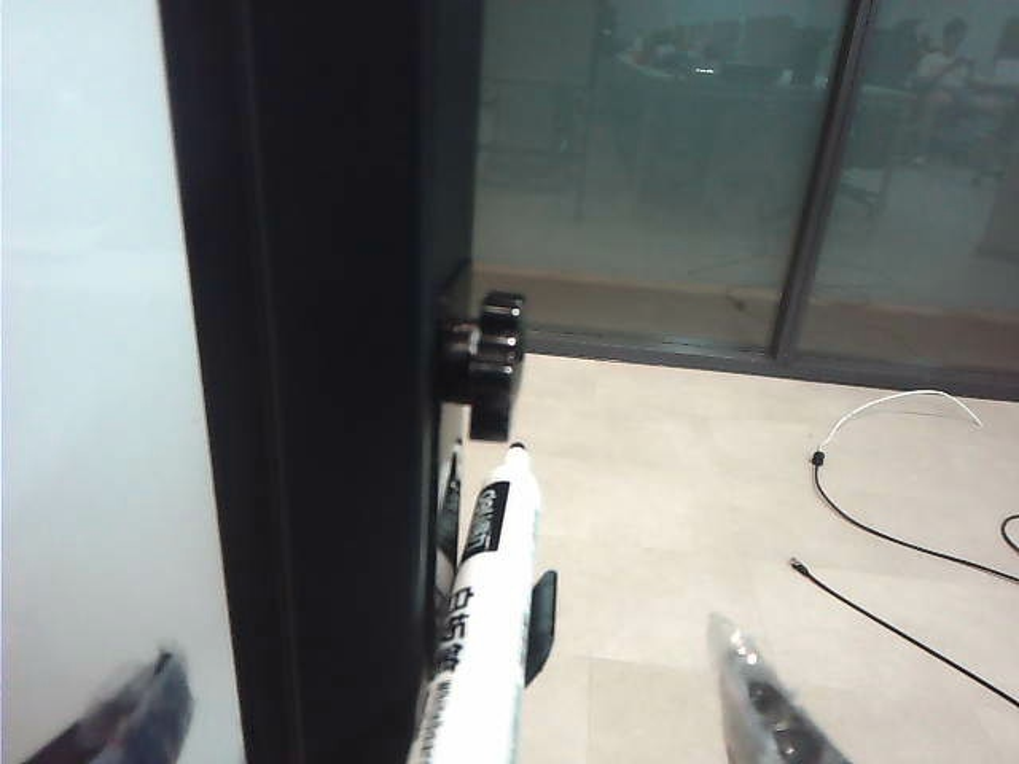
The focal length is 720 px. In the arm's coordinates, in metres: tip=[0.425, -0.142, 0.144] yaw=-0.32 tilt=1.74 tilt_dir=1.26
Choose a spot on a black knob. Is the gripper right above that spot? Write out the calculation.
Black knob: pixel (486, 341)
Where the gripper would land: (446, 726)
Gap right in the image ≈ 0.001 m
Gap up in the image ≈ 0.019 m
Image right, in the arm's axes = (cos(yaw), sin(yaw)) = (cos(-0.32), sin(-0.32)) = (0.949, -0.315)
Image up, in the arm's axes = (-sin(yaw), cos(yaw)) = (0.315, 0.949)
Move = gap right × image right + gap up × image up = 0.001 × (0.949, -0.315) + 0.019 × (0.315, 0.949) = (0.007, 0.018) m
Target = tip + move = (0.425, -0.142) + (0.007, 0.018) = (0.432, -0.124) m
Distance to move = √(0.007² + 0.018²) = 0.019 m
Lined up (within 0.02 m)? 0.019 < 0.02, so yes
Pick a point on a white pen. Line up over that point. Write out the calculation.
White pen: pixel (491, 591)
Where the gripper would land: (446, 726)
Gap right in the image ≈ 0.004 m
Gap up in the image ≈ 0.028 m
Image right, in the arm's axes = (cos(yaw), sin(yaw)) = (cos(-0.32), sin(-0.32)) = (0.949, -0.315)
Image up, in the arm's axes = (-sin(yaw), cos(yaw)) = (0.315, 0.949)
Move = gap right × image right + gap up × image up = 0.004 × (0.949, -0.315) + 0.028 × (0.315, 0.949) = (0.013, 0.025) m
Target = tip + move = (0.425, -0.142) + (0.013, 0.025) = (0.438, -0.117) m
Distance to move = √(0.013² + 0.025²) = 0.028 m
Lined up to begin with (within 0.02 m)? 0.028 ≥ 0.02, so no
